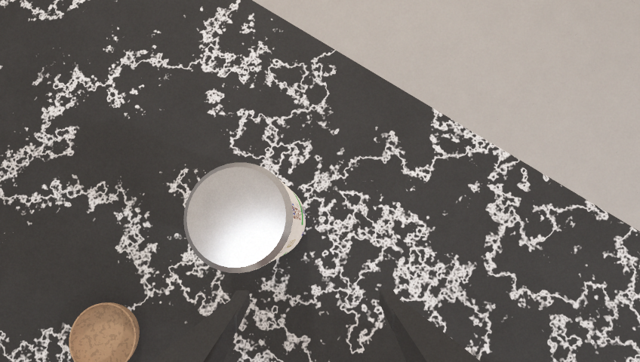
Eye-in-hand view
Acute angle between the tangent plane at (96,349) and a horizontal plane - 0 deg
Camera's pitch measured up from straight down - 9 deg
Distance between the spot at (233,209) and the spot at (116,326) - 207 millimeters
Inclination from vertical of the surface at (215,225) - 90 deg
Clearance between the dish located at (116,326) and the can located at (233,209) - 116 millimeters
